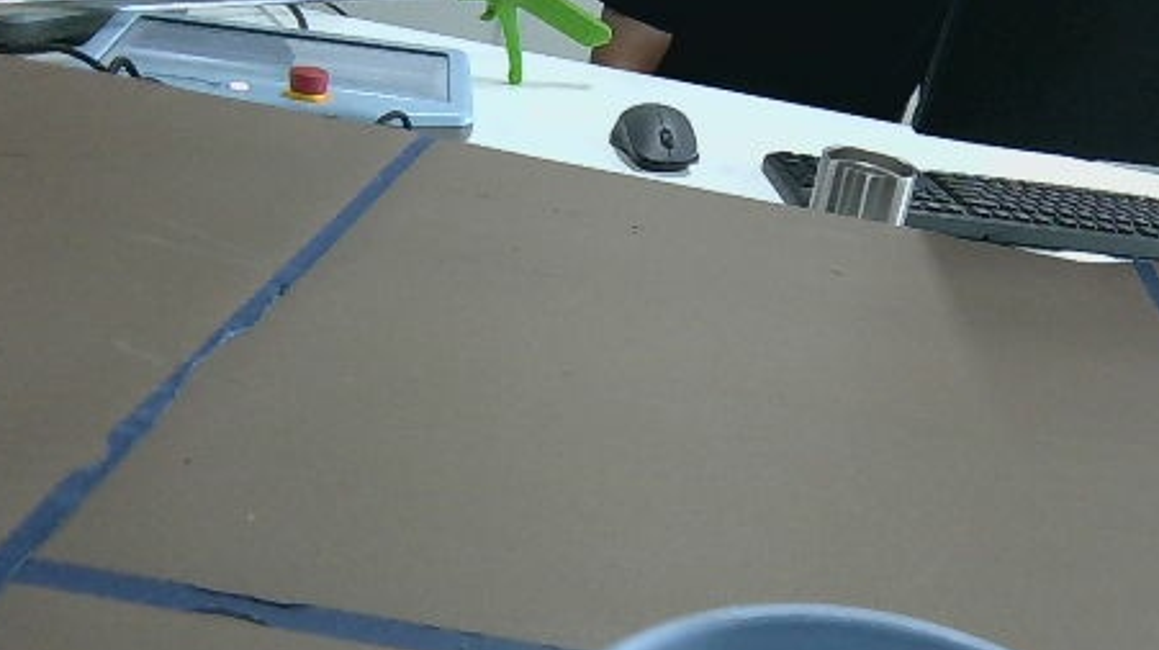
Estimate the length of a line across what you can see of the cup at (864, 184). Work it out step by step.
Actual span ≈ 5.7 cm
Opposite edges: (815, 175), (911, 193)
Apparent span = √((911 − 815)² + (193 − 175)²) = 98 px
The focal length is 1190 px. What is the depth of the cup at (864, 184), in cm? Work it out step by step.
Distance = focal length × actual span / apparent span = 1190 × 5.7 / 98 = 69.2 cm
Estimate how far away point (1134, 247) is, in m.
1.02
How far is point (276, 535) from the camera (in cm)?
32.0
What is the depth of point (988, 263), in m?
0.63
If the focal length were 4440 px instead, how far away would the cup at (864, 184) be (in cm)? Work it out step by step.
Distance = focal length × actual span / apparent span = 4440 × 5.7 / 98 = 258.2 cm
